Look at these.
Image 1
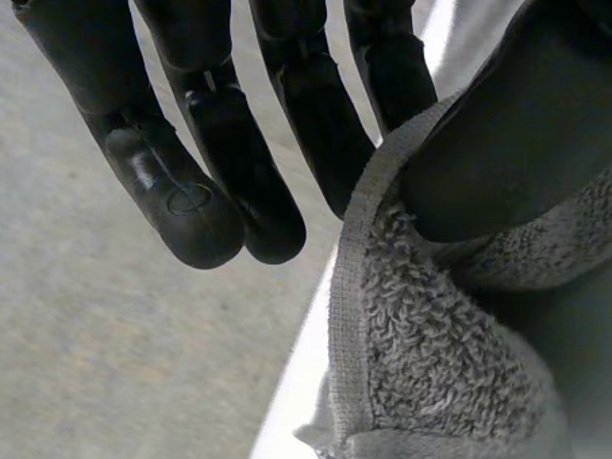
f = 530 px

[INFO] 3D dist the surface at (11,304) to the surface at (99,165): 18.2 cm.
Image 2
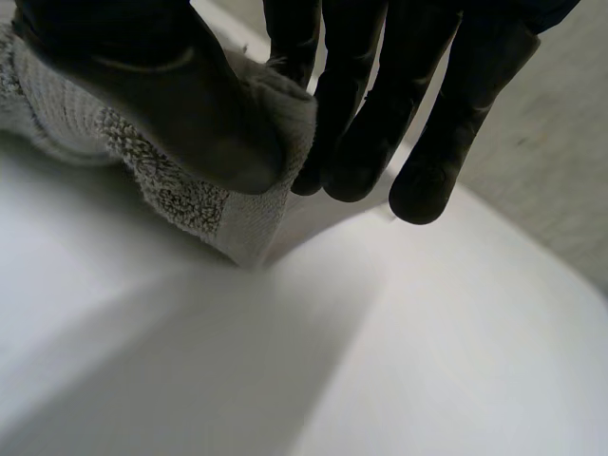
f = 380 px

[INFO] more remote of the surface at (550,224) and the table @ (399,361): The surface at (550,224).
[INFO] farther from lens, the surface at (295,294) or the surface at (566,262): The surface at (566,262).
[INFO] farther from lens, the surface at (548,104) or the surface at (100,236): The surface at (548,104).
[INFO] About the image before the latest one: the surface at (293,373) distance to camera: 61.9 cm.
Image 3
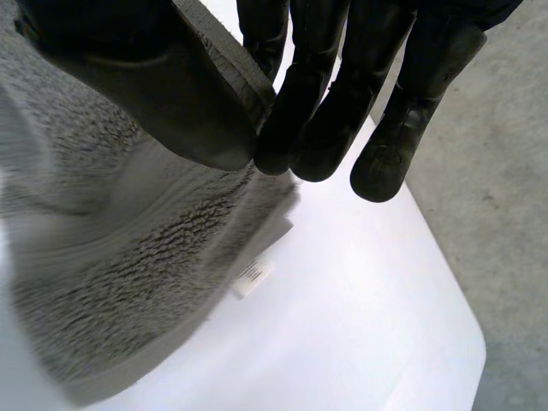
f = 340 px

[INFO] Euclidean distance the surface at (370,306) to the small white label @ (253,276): 17.1 cm.
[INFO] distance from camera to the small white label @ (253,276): 29.8 cm.
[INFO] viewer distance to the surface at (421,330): 45.1 cm.
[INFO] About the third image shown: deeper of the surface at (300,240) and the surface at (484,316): The surface at (484,316).
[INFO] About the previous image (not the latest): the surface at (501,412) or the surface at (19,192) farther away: The surface at (501,412).
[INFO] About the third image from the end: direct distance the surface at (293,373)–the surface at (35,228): 33.3 cm.
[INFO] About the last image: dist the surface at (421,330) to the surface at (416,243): 14.3 cm.
